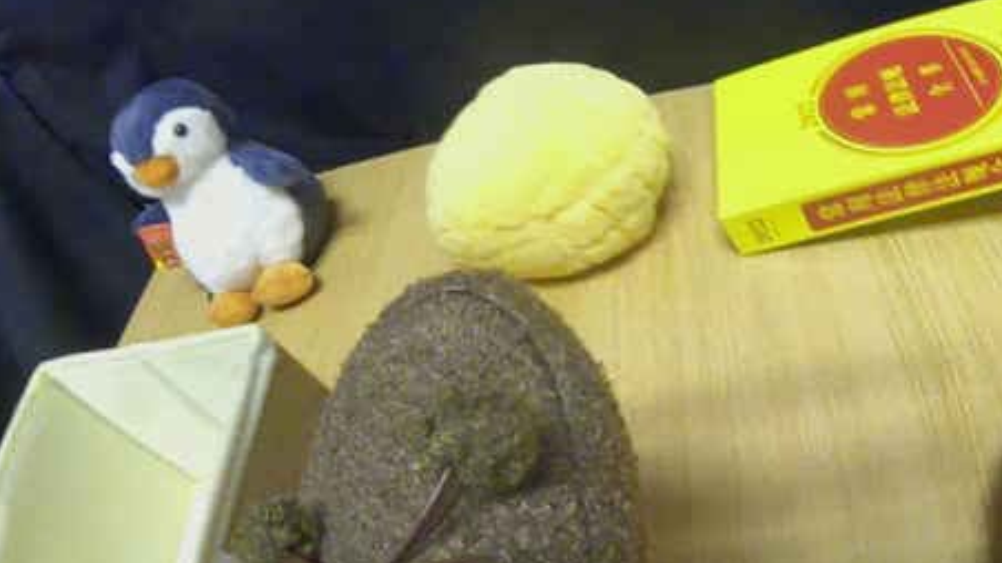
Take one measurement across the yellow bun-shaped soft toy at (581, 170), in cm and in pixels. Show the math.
True size ≈ 15.6 cm
Edges: (428, 170), (668, 170)
Size in the image = 668 − 428 = 240 px
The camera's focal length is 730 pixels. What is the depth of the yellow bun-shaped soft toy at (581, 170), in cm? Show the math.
Depth = focal length × true size ÷ size in the image = 730 × 15.6 ÷ 240 = 47.5 cm
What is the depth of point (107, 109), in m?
0.791
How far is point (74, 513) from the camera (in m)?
0.322
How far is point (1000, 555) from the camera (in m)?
0.303
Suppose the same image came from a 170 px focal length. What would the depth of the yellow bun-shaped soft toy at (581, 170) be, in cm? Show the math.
Depth = focal length × true size ÷ size in the image = 170 × 15.6 ÷ 240 = 11.1 cm
